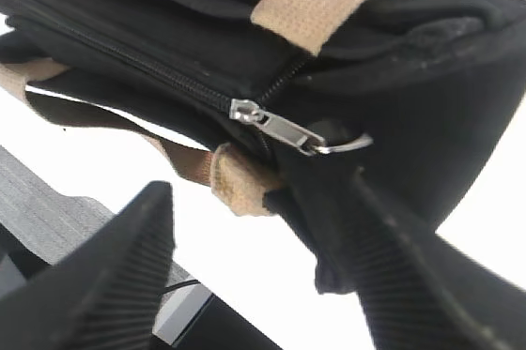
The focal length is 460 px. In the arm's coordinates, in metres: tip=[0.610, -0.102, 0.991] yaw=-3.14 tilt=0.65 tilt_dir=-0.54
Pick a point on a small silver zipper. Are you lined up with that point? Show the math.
Small silver zipper: at (250, 113)
Going straight down, the gripper lands at: (433, 125)
Error right in the picture ≈ -0.022 m
Error up in the picture ≈ 0.023 m
Picture right, in the arm's axes = (cos(yaw), sin(yaw)) = (cos(-3.14), sin(-3.14)) = (-1.000, -0.002)
Picture up, in the arm's axes = (-sin(yaw), cos(yaw)) = (0.002, -1.000)
Move = error right × picture right + error up × picture up = -0.022 × (-1.000, -0.002) + 0.023 × (0.002, -1.000) = (0.022, -0.023) m
Target = tip + move = (0.610, -0.102) + (0.022, -0.023) = (0.632, -0.125) m
Distance to move = √(0.022² + (-0.023)²) = 0.032 m
Lined up (within 0.02 m)? 0.032 ≥ 0.02, so no
